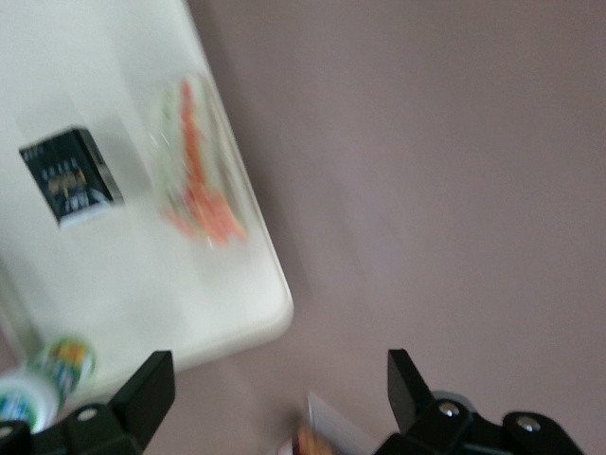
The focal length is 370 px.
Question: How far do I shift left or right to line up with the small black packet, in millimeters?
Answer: 198 millimeters to the left.

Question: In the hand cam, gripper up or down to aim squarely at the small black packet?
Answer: I'd say up.

